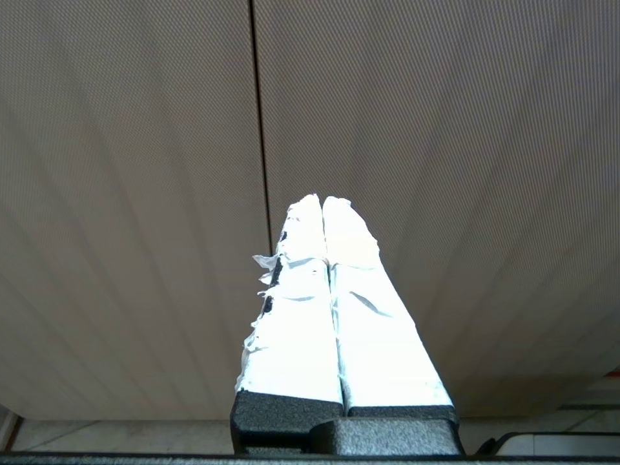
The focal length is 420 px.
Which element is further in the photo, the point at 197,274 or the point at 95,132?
the point at 197,274

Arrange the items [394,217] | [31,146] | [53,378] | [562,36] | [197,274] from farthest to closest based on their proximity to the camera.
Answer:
[53,378] → [197,274] → [394,217] → [31,146] → [562,36]

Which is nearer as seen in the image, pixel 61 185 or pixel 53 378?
pixel 61 185

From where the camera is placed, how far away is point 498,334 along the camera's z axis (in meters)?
0.456

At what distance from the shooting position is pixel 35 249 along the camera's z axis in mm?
322

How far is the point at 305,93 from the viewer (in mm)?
229

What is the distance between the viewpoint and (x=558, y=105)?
0.801ft

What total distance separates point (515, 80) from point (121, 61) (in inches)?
8.13

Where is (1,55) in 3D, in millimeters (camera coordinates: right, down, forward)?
(-158, -91, 206)

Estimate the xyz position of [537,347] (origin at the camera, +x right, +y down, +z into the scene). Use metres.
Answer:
(0.256, 0.130, 0.483)

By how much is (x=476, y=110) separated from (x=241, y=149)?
5.40 inches

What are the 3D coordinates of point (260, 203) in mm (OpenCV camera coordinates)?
(-34, -20, 292)

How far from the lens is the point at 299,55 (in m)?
0.213

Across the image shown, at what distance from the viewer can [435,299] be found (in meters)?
0.395

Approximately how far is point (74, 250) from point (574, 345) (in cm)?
51.8

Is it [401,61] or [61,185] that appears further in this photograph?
[61,185]

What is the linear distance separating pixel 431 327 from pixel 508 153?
0.225 m

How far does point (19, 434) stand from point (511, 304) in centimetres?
76.6

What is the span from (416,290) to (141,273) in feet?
0.794

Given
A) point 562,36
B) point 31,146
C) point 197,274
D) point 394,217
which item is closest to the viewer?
point 562,36

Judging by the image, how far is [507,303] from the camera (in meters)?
0.406

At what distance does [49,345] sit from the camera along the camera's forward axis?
0.445 meters

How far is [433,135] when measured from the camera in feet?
0.835
